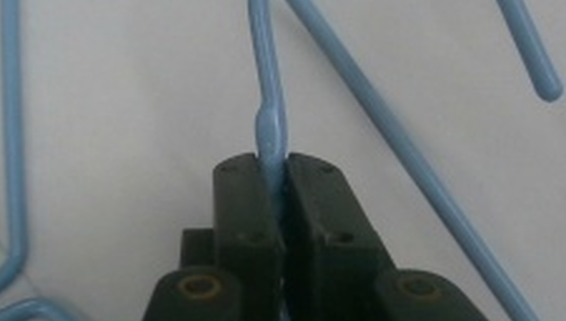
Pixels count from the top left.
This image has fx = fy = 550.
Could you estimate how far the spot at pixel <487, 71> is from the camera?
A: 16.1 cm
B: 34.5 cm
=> A
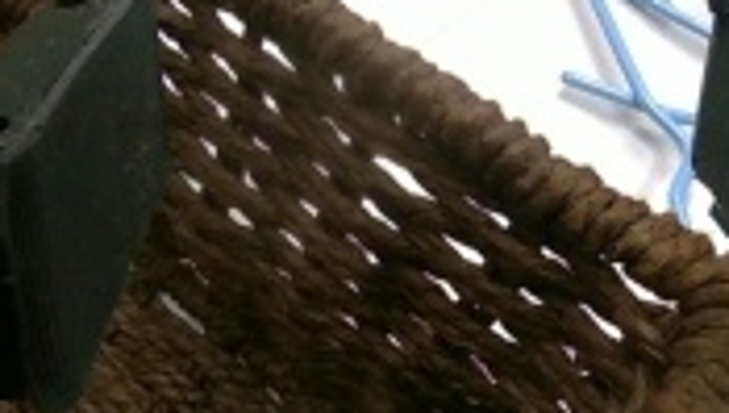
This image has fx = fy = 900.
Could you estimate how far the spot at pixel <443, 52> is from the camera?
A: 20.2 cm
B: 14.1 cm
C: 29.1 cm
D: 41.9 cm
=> C
